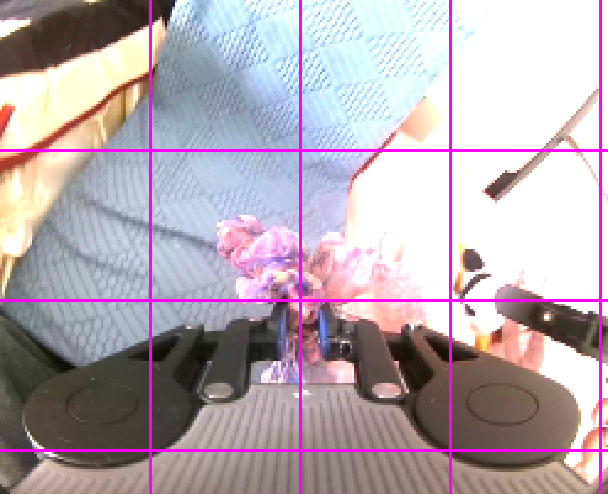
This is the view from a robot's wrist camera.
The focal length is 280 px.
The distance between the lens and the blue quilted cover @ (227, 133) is 37.0 centimeters.
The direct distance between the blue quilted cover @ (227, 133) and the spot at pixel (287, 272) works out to 29.9 centimeters.
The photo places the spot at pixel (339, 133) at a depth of 37.0 centimeters.
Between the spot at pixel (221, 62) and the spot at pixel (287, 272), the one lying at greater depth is the spot at pixel (221, 62).
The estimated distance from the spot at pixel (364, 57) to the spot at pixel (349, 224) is 24.7 centimeters.
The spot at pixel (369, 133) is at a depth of 37.9 centimeters.
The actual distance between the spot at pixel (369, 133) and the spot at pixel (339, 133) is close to 4.6 centimeters.
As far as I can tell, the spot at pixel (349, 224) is 43.8 centimeters from the camera.
